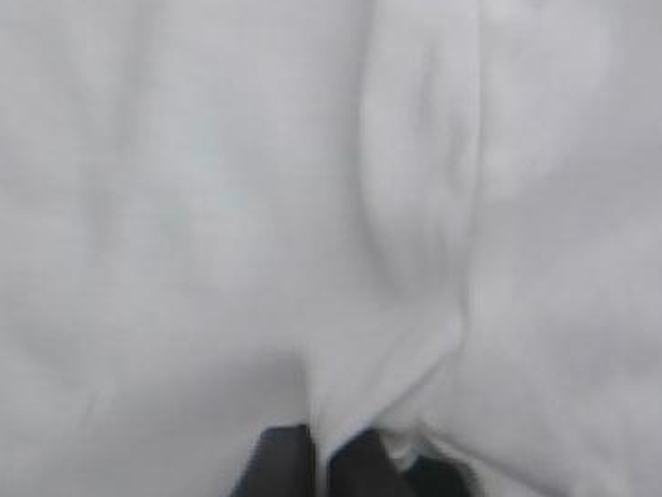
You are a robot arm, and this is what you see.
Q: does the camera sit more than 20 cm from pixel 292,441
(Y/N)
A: N
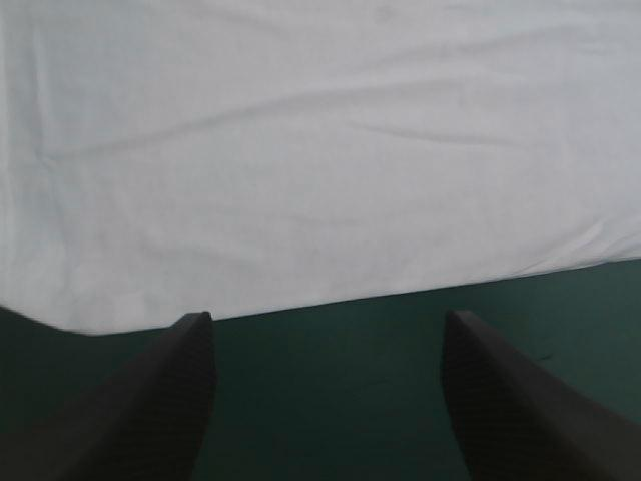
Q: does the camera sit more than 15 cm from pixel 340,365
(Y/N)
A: Y
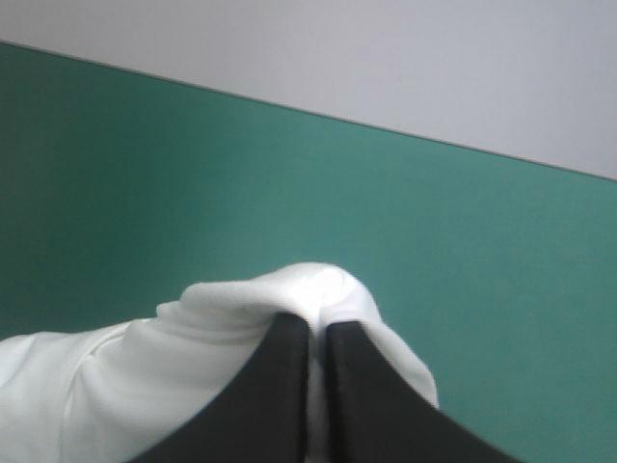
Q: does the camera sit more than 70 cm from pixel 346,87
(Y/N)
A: N
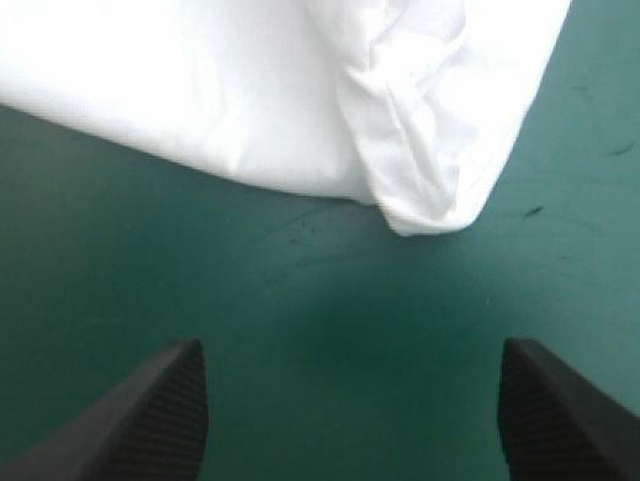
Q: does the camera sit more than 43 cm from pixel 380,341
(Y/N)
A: N
